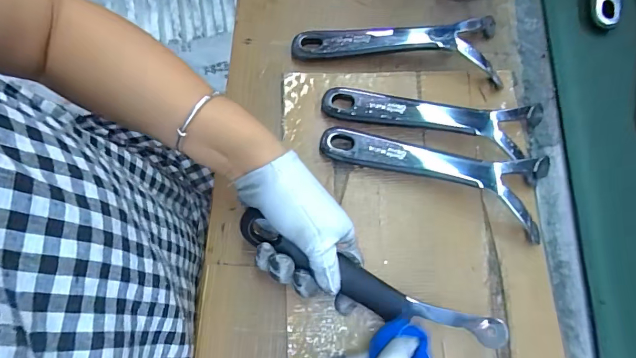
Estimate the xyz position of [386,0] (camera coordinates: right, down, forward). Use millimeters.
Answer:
(80, -209, 465)

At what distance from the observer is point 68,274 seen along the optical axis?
0.185 m

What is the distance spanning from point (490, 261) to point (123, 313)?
0.306 meters

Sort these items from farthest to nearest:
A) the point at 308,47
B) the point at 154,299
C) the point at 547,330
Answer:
the point at 308,47
the point at 547,330
the point at 154,299

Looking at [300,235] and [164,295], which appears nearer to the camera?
[164,295]

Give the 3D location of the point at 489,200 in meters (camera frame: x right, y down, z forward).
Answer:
(0.168, 0.021, 0.389)

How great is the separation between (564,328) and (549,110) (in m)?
0.218

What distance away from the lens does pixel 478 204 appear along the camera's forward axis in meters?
0.384

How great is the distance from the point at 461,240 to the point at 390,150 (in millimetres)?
108

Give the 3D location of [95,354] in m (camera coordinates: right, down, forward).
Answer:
(-0.107, 0.084, 0.192)

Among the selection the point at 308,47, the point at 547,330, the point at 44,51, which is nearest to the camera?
the point at 44,51

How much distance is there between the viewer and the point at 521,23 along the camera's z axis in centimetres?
45.4

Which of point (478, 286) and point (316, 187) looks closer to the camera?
point (316, 187)

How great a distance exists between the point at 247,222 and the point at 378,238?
12.8 centimetres

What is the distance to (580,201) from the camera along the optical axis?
398 mm

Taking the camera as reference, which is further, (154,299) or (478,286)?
(478,286)

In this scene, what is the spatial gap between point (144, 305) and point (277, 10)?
0.348 meters

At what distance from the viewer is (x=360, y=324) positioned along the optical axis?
35.1 cm

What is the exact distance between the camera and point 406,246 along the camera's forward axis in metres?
0.374

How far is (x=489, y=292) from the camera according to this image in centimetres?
36.0

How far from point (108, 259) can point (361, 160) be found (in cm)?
24.0

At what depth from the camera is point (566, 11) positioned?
0.454m

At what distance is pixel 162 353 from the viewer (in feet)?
0.828
